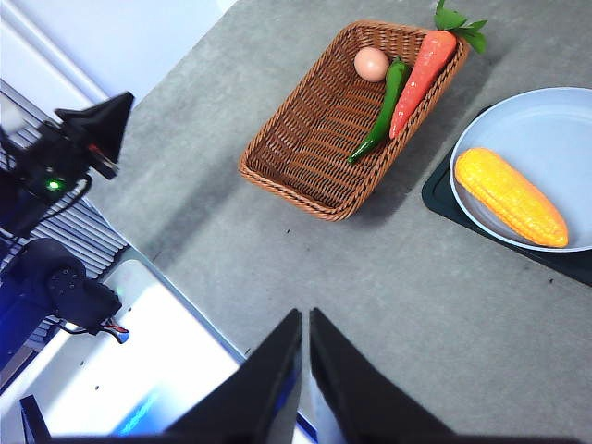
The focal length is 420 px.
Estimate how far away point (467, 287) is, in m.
0.431
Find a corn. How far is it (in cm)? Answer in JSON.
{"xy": [511, 196], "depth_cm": 40.9}
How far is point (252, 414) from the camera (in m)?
0.069
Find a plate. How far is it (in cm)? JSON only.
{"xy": [546, 121], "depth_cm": 47.2}
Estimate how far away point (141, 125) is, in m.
0.804
